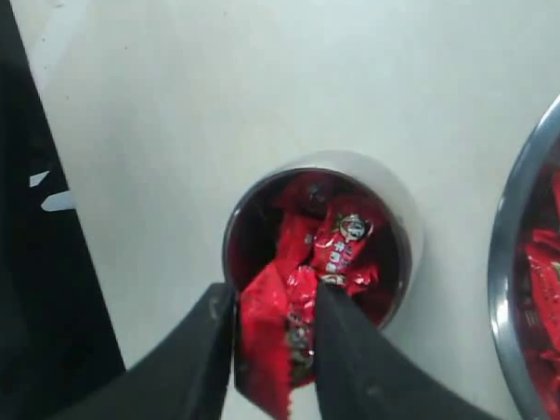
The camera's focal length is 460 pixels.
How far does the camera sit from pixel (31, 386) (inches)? 14.6 inches
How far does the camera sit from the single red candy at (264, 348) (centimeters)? 10.9 centimeters
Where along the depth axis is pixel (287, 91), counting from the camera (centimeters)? 23.3 centimeters
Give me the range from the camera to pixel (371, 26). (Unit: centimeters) 21.6 centimeters
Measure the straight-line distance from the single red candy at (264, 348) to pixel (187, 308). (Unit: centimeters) 17.0 centimeters
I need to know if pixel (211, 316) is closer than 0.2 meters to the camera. Yes
